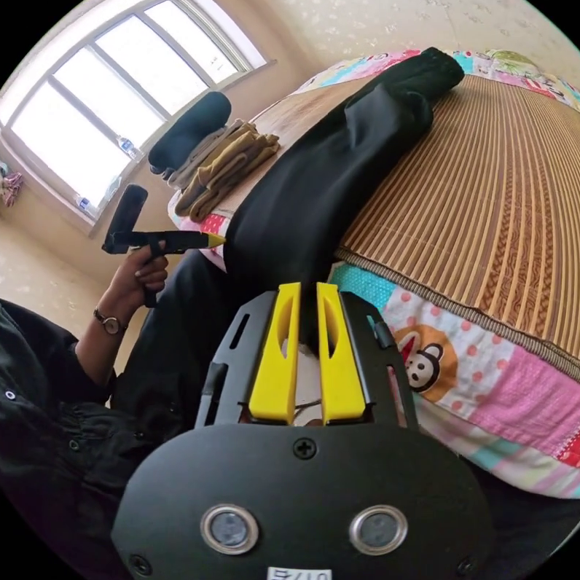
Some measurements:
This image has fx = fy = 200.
Depth estimate for the point at [333, 155], please. Give it in centimetres. approx. 25.6 centimetres
which of the point at [272, 159] and the point at [412, 183] does the camera see from farther away the point at [272, 159]
What's the distance from my viewpoint to the point at [303, 237], in centimetres? approx. 21.1 centimetres
how far away is the point at [435, 336] from the point at [387, 188]
Give it in centimetres. approx. 17.2 centimetres
Estimate depth: the point at [341, 204]. Give it in centimetres. approx. 19.9 centimetres
